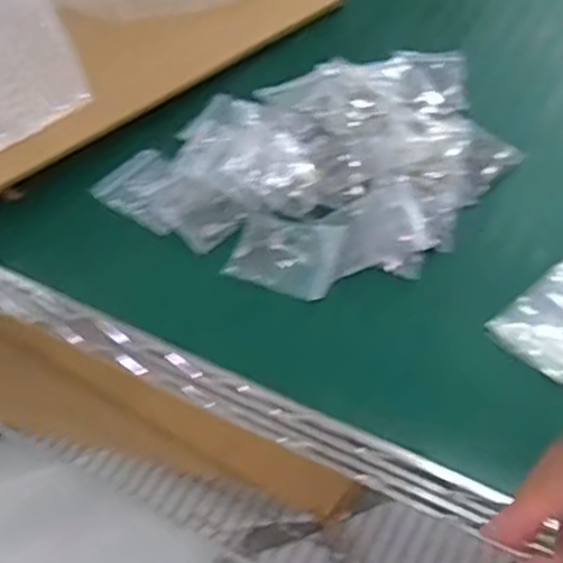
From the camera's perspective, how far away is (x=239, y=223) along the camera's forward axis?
53.5 centimetres

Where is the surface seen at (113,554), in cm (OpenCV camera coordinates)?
(-24.8, 40.6, 107.9)

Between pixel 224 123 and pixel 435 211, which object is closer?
pixel 435 211

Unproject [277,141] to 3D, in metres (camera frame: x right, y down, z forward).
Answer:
(-0.002, -0.106, 0.567)

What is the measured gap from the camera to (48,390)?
1.00m

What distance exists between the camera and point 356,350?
49.2 centimetres

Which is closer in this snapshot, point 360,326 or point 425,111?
point 360,326

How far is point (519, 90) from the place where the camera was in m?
0.64

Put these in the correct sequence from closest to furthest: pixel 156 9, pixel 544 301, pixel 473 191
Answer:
pixel 544 301 < pixel 473 191 < pixel 156 9

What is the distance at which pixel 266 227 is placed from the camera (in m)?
0.53

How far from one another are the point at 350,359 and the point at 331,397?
0.095ft

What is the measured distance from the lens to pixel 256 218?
21.14 inches

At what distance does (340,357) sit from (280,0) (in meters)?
0.35

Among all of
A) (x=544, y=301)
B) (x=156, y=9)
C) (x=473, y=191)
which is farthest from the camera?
(x=156, y=9)

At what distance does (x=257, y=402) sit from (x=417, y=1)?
45.9cm

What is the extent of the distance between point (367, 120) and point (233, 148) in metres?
0.10

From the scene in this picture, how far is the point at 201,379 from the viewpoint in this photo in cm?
49.4

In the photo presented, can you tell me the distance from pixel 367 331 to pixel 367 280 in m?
0.04

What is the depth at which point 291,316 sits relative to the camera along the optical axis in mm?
498

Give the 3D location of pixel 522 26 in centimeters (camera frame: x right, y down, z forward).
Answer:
(22.7, -23.9, 69.2)

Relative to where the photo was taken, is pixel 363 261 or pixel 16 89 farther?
pixel 16 89

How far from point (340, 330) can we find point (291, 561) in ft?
1.53

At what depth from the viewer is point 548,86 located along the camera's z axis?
0.64m
